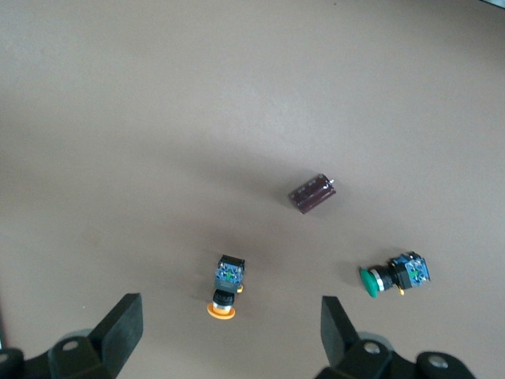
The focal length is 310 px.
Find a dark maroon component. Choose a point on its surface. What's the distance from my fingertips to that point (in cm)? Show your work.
Where the fingertips would meet: at (234, 301), depth ≈ 16.4 cm
Dark maroon component: at (309, 195), depth ≈ 38.2 cm
Ahead = object depth - fingertip depth = 38.2 - 16.4 = 21.8 cm
Right of the fingertips ≈ 8.0 cm
Down from the fingertips ≈ -5.4 cm
Distance = √(ahead² + right² + down²) = √(21.8² + 8.0² + (-5.4)²) = 23.8 cm
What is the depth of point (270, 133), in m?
0.400
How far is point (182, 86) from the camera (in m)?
0.399
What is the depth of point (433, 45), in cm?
37.0
